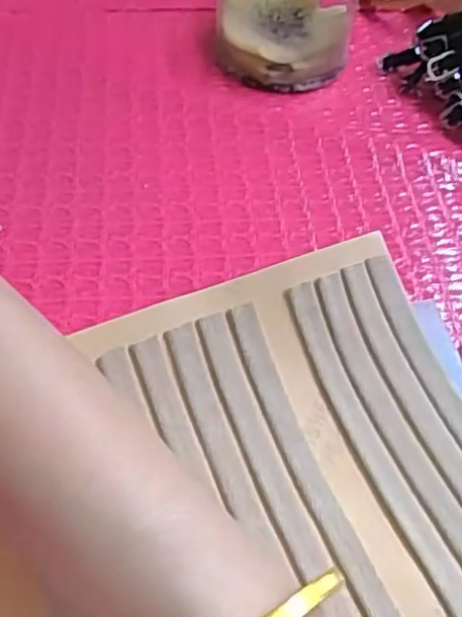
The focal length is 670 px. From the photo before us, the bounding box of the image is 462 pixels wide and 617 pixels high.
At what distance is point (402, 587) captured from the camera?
0.725 ft

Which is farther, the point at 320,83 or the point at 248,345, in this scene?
the point at 320,83

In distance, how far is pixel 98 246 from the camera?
368 millimetres

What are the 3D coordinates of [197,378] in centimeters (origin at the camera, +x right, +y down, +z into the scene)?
(-1.2, 2.6, 25.1)

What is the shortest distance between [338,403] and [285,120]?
247 mm

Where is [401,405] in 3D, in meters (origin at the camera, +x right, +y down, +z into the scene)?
(0.067, 0.038, 0.259)

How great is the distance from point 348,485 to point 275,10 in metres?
0.378

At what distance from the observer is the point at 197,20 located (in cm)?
50.9

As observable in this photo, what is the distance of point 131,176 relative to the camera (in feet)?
1.312

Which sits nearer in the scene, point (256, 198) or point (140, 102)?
point (256, 198)

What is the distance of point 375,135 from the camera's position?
437 millimetres

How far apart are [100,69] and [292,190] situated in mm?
182

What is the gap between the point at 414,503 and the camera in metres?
0.241

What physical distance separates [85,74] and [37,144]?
0.091 meters

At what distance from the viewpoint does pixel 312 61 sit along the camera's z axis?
1.538ft

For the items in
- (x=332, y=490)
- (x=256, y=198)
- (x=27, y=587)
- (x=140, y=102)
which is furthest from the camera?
(x=140, y=102)

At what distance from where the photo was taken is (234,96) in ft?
1.487

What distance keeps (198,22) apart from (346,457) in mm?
378

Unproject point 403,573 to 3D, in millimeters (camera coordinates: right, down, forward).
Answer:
(59, 90, 225)

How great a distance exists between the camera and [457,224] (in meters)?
0.395

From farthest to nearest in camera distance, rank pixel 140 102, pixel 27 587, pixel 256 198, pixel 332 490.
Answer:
pixel 140 102, pixel 256 198, pixel 332 490, pixel 27 587

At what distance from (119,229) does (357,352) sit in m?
0.170

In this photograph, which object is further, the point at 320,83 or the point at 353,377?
the point at 320,83
